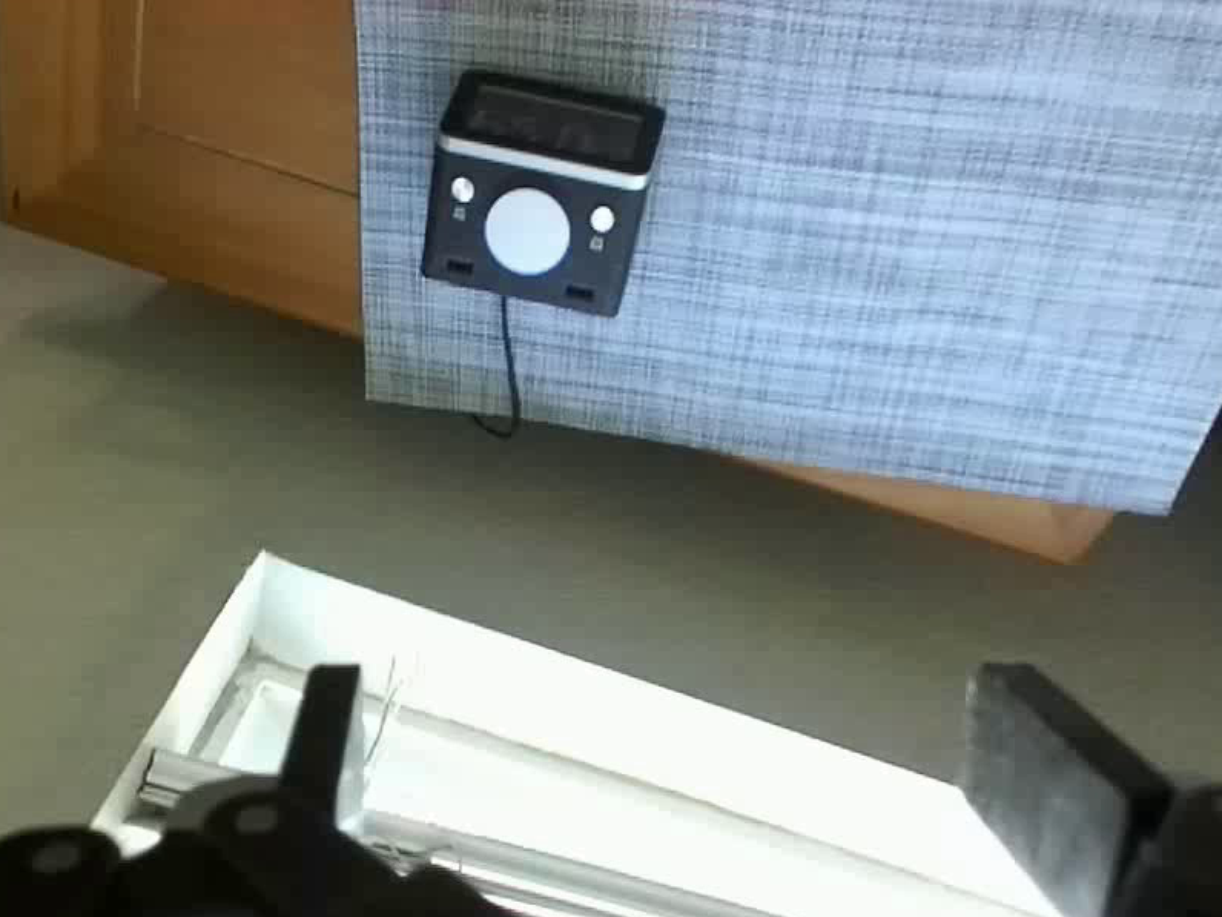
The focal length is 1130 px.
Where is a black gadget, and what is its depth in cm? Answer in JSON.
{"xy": [542, 198], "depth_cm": 51.0}
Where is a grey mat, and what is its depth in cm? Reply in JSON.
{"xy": [878, 277], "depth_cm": 56.2}
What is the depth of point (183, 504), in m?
0.63
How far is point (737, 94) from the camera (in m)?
0.53
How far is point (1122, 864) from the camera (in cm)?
12.6
